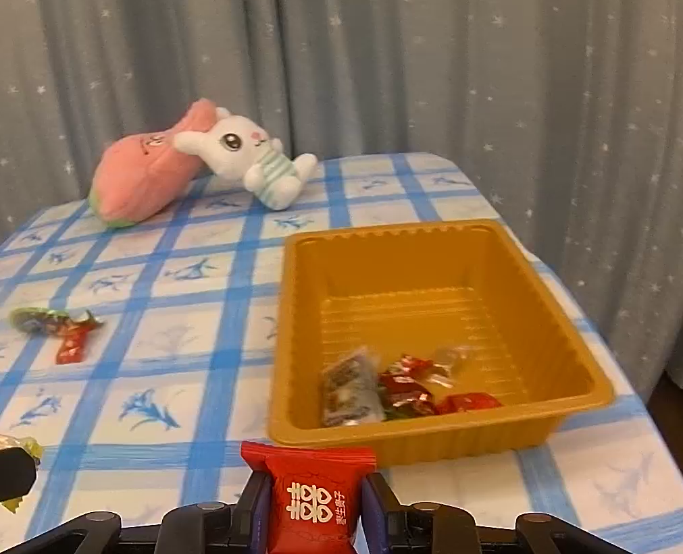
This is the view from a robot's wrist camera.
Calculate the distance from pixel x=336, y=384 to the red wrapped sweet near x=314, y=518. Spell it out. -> Twenty-four centimetres
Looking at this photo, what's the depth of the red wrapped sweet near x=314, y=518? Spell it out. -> Twelve centimetres
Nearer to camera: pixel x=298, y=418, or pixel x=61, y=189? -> Pixel x=298, y=418
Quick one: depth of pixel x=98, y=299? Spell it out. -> Fifty-four centimetres
